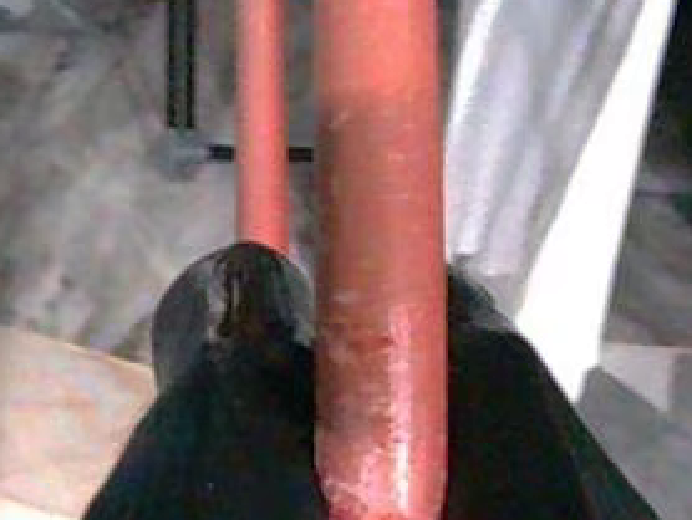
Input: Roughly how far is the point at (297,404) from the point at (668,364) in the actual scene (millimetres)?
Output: 1140 millimetres.
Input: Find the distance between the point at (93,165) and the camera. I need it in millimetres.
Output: 1295 millimetres.
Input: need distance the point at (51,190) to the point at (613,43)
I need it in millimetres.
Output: 786 millimetres.
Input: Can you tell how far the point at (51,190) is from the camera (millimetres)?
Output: 1249 millimetres.
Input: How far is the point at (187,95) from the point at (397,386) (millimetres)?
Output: 1210 millimetres.
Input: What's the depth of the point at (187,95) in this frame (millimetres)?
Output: 1241 millimetres.
